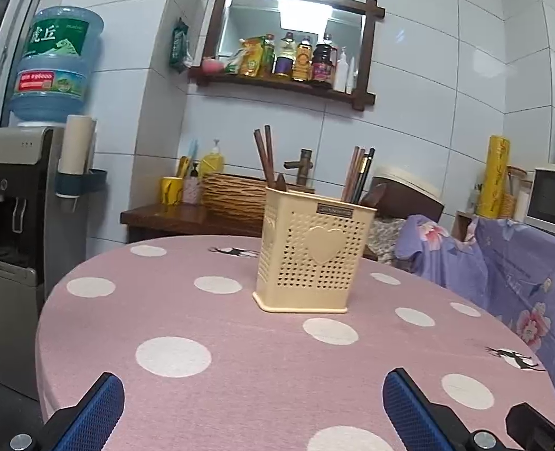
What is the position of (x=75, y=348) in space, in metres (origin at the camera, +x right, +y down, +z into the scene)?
(-0.187, 0.107, 0.241)

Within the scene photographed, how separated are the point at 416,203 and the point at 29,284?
1301mm

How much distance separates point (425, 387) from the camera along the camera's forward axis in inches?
11.12

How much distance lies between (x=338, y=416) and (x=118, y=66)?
1.141 metres

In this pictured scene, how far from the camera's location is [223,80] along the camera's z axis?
1.261m

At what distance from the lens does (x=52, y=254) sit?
2.624ft

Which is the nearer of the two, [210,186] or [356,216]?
[356,216]

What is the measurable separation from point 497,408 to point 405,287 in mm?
403

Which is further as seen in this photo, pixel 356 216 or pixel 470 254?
pixel 470 254

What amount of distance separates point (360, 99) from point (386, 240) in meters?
0.595

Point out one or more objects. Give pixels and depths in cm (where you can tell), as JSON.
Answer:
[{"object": "cream plastic utensil holder", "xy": [313, 259], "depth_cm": 41.1}, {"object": "round pink polka-dot table", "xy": [252, 392], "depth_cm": 24.2}, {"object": "wooden sink counter", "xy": [195, 214]}, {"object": "water dispenser", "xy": [25, 201]}]

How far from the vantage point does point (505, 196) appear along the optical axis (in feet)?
3.633

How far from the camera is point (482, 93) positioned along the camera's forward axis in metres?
1.255

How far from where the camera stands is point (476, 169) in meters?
1.317

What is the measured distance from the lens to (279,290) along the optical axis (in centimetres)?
40.9

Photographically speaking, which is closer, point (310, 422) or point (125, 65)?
point (310, 422)

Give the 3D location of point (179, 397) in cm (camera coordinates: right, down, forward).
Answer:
(-7.5, 13.1, 21.5)

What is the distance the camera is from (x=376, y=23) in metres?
1.231
